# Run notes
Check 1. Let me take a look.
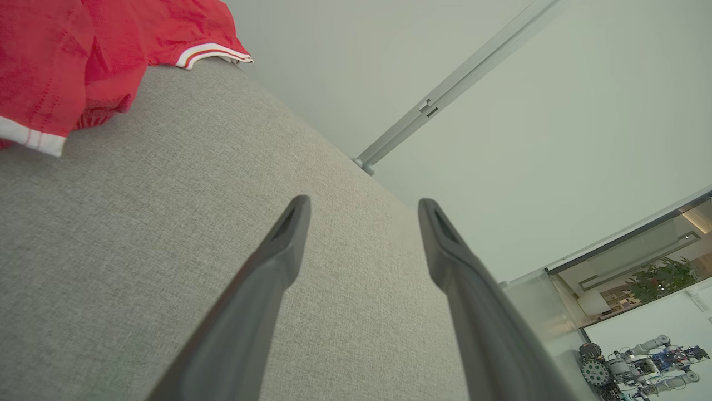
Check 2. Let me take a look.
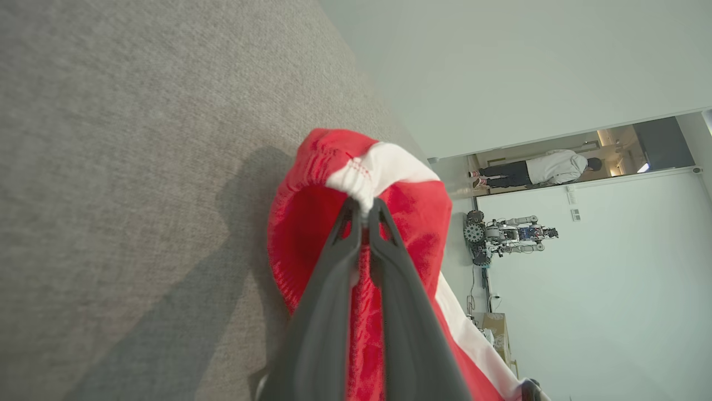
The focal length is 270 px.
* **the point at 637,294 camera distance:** 99.4 inches.
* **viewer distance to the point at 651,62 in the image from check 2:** 25.2 inches.
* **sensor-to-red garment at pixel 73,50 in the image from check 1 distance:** 5.5 inches.
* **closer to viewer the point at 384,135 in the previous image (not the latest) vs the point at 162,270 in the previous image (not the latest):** The point at 162,270 in the previous image (not the latest).
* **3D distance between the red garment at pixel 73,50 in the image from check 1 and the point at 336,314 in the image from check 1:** 9.9 inches.
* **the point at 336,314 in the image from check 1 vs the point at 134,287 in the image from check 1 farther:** The point at 336,314 in the image from check 1.
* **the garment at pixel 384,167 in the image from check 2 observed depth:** 4.0 inches.
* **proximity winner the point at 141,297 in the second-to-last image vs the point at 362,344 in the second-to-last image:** The point at 141,297 in the second-to-last image.
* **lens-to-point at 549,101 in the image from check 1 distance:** 27.7 inches.
